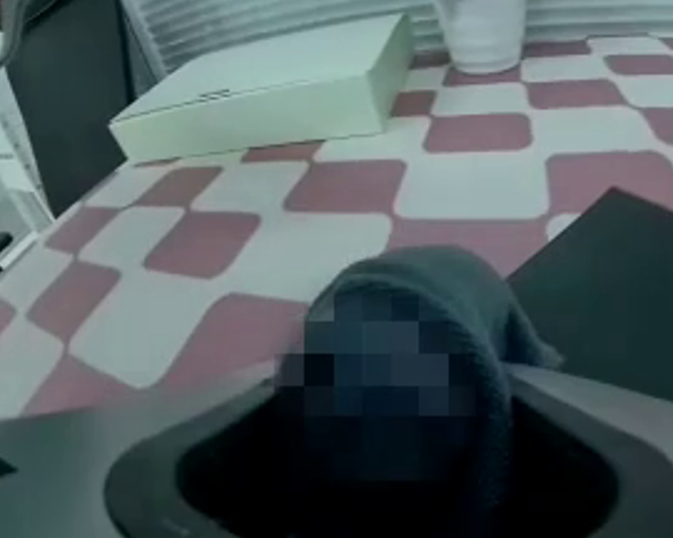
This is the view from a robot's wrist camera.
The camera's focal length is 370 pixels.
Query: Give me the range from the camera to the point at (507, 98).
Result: Close to 29.0 centimetres.
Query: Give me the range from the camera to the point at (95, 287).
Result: Close to 26.3 centimetres.
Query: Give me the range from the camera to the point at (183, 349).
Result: Close to 19.7 centimetres.
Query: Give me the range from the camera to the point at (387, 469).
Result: Close to 7.8 centimetres.
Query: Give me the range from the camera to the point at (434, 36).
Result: Close to 45.5 centimetres.
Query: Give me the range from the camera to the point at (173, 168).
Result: Close to 38.0 centimetres.
